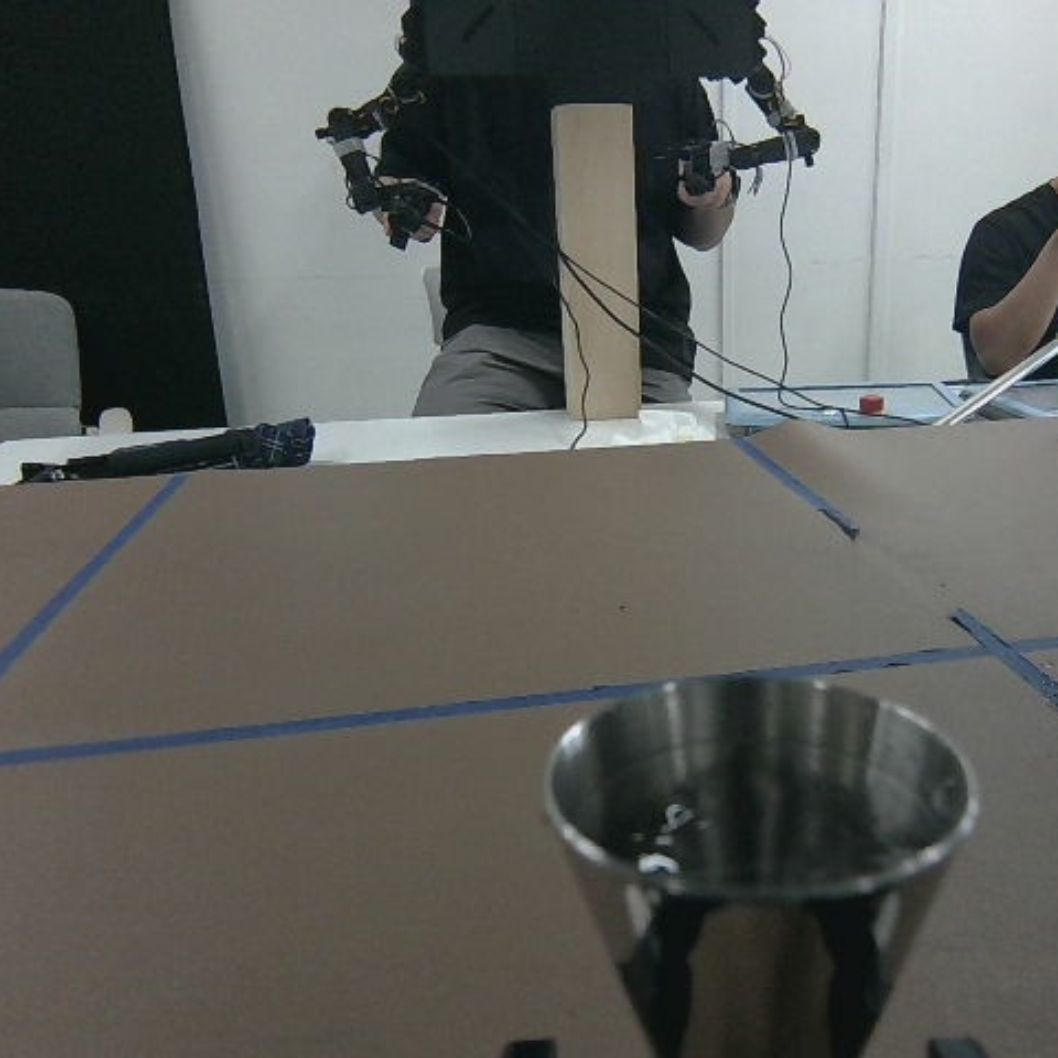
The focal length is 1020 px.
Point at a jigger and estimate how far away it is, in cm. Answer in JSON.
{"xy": [763, 832], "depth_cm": 13.4}
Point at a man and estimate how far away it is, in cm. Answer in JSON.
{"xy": [474, 142], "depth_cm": 157.2}
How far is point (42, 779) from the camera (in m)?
0.339
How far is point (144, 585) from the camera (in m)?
0.513
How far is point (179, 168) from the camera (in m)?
2.191
